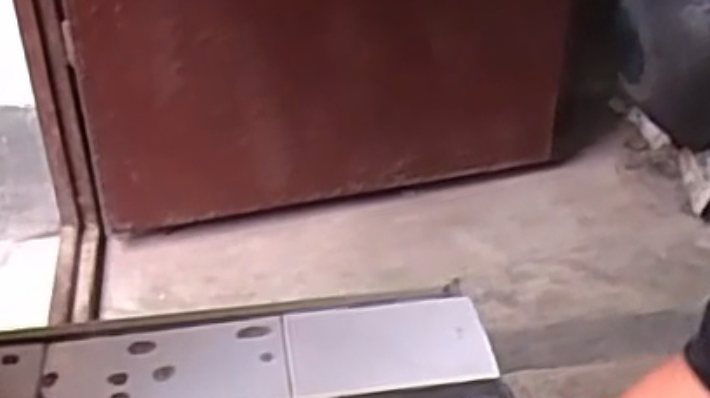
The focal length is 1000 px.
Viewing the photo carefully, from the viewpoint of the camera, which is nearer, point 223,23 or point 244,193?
point 223,23

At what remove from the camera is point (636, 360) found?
5.679ft

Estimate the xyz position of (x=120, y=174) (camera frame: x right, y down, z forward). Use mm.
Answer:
(-448, -47, 1887)

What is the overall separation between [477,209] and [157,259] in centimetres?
67.2

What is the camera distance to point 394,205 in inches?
83.04

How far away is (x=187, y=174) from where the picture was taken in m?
1.950

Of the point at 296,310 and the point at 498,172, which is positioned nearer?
the point at 296,310

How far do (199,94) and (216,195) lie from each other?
0.806ft

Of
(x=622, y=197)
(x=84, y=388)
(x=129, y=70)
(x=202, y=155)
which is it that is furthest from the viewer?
(x=622, y=197)

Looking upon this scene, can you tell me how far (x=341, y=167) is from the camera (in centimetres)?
214.2

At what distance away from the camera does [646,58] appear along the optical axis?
1.952 metres

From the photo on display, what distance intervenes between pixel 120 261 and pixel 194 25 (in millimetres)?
518

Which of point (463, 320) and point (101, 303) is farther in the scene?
point (101, 303)

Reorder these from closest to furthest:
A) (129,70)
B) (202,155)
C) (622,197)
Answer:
(129,70) < (202,155) < (622,197)

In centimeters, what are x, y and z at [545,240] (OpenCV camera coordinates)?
(38.2, 8.2, 204.4)

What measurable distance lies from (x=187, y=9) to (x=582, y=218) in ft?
3.060

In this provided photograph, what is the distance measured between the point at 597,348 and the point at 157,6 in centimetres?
96.1

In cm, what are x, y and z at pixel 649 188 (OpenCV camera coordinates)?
(63.5, -2.5, 219.5)

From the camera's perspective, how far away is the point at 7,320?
2068mm

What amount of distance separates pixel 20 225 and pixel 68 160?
0.231 metres

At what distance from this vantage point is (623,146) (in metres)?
2.298

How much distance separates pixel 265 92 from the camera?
75.59 inches

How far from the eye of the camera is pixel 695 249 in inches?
79.34
